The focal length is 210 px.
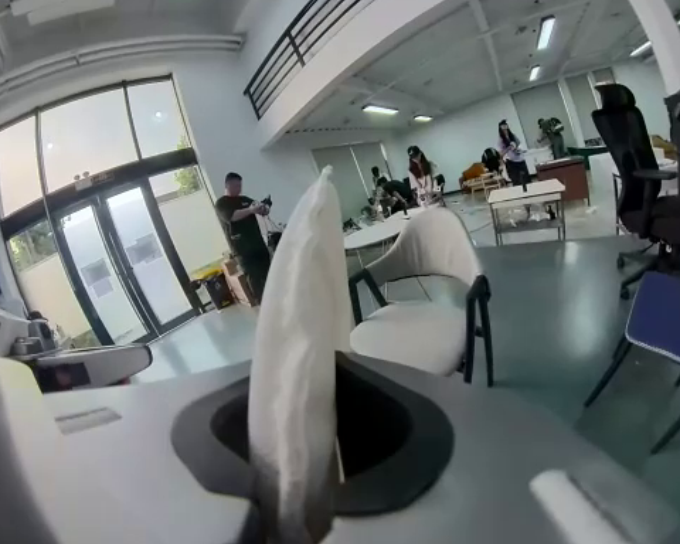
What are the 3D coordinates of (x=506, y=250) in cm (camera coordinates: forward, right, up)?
(180.7, 161.8, 17.6)

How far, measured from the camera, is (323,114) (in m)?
3.47

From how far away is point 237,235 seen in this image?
2.18m

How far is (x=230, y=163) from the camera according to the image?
3.15 m

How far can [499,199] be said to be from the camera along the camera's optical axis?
5.542ft

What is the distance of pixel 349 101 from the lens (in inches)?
127.55

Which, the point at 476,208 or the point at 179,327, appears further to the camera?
the point at 476,208

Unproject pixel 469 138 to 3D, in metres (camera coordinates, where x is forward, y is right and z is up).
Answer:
(4.702, 3.597, 3.520)

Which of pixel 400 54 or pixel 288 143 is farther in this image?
pixel 288 143

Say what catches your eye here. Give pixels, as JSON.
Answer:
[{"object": "cushion", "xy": [298, 359]}]

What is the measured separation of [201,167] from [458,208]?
5.21m

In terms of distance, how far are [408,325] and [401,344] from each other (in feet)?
0.34

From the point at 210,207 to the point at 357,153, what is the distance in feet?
12.94

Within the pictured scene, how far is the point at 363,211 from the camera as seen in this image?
5418mm

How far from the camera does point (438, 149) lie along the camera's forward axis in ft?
17.21

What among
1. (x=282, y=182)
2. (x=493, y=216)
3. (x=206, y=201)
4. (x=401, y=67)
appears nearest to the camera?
(x=493, y=216)

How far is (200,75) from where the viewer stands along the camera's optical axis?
2.51 metres

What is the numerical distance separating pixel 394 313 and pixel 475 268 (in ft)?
1.23
